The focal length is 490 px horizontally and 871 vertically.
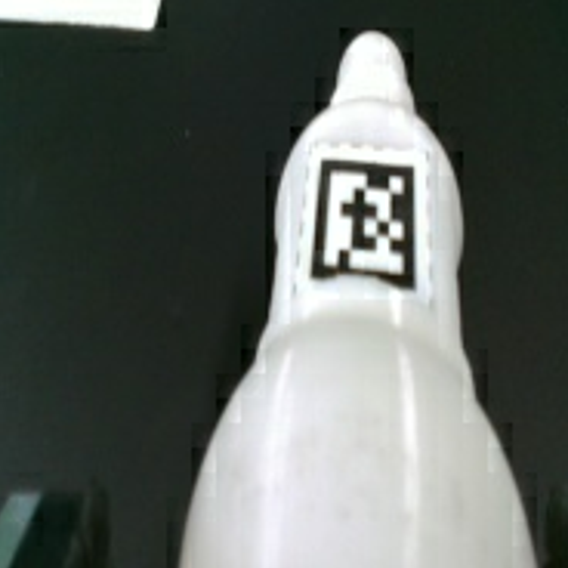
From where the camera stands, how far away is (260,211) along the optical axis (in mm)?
154

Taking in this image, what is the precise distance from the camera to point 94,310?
0.148 metres

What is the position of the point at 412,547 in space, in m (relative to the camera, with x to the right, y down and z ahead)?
(0.016, 0.019, 0.061)

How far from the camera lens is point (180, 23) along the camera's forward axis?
0.186m

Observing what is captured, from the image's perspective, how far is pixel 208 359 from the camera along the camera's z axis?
0.457 feet

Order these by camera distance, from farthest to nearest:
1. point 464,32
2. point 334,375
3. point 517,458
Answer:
1. point 464,32
2. point 517,458
3. point 334,375

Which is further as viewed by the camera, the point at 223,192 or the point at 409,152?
the point at 223,192

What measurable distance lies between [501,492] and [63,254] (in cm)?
13.3

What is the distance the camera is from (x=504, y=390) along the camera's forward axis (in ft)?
0.423

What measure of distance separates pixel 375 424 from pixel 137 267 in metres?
0.103

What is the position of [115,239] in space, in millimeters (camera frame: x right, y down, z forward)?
(-53, -8, 155)

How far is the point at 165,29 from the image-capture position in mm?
186

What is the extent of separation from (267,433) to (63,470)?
0.277 ft

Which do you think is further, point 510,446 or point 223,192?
point 223,192

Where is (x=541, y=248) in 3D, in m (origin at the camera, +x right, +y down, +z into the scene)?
(0.076, -0.006, 0.142)

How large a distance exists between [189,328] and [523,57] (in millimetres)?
124

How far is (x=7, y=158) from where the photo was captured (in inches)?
6.70

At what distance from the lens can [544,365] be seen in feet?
0.427

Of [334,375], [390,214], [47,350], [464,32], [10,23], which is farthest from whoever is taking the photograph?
[10,23]

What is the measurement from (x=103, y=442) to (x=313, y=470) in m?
0.086

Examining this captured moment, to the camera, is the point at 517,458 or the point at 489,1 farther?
the point at 489,1

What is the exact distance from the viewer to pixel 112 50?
18.4cm

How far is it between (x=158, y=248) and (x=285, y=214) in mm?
62
